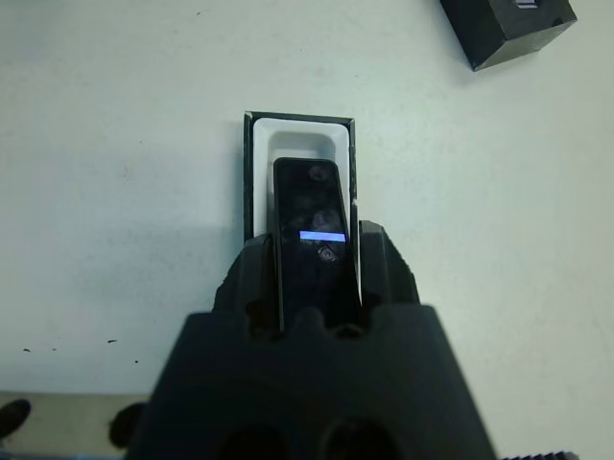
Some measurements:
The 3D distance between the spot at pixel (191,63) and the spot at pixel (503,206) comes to 18 centimetres.
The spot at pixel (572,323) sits 17 centimetres from the camera.
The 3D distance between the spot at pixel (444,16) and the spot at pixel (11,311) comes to 27 centimetres.
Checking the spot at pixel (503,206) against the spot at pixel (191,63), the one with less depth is the spot at pixel (191,63).
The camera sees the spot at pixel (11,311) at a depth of 12 centimetres.
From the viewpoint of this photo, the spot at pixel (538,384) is 16 centimetres away.
